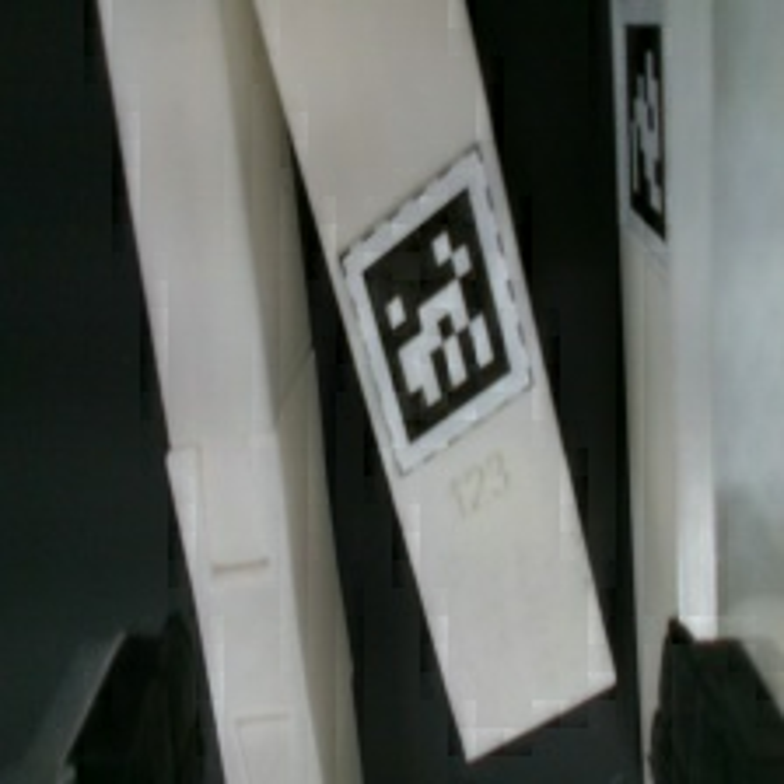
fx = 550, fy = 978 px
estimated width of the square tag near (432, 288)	26 mm
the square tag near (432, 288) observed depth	95 mm
